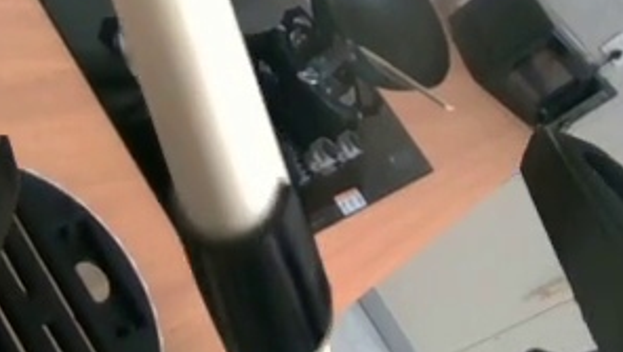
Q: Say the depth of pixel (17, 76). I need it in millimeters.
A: 539 millimeters
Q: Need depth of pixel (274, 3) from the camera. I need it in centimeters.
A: 106 centimeters
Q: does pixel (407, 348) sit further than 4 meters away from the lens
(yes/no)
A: No
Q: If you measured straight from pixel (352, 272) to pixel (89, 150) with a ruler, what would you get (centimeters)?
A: 40 centimeters
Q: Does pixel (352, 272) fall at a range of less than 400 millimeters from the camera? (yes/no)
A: No
